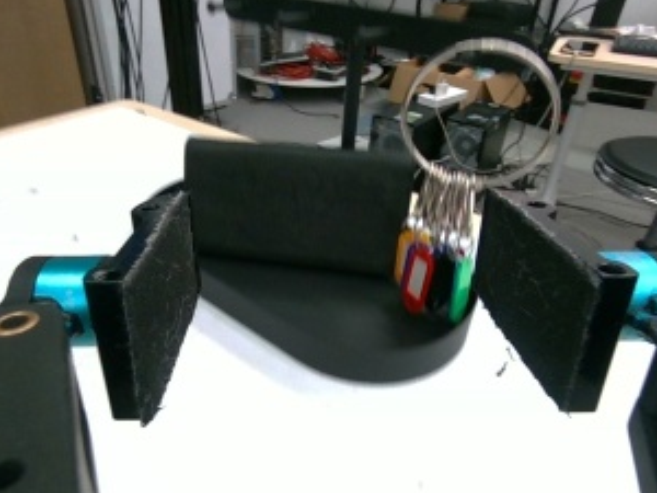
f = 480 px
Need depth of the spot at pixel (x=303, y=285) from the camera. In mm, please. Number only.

375

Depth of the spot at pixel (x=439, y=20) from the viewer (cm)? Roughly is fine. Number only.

30

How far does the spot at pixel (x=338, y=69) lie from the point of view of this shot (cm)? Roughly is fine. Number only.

295

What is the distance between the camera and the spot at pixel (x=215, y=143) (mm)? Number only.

383

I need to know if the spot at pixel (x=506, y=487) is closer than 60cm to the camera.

Yep.

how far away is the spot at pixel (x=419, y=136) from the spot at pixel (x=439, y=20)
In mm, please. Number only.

1418

